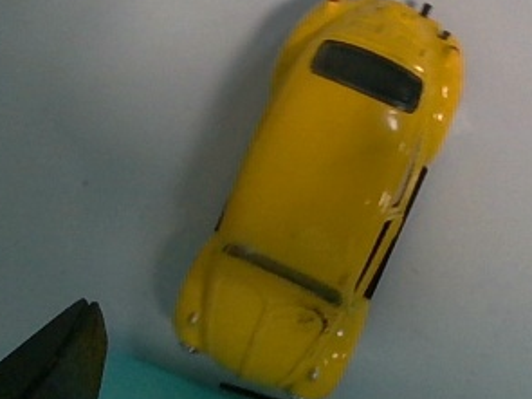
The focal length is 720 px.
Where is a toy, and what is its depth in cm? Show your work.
Location: (276, 293)
Opposite edges: (244, 378), (400, 3)
Apparent span = √((400 − 244)² + (378 − 3)²) = 406 px
Actual span ≈ 9.9 cm
Depth = focal length × actual span / apparent span = 720 × 9.9 / 406 = 17.6 cm
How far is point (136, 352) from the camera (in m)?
0.216
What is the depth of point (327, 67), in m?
0.166
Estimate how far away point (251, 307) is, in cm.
17.1
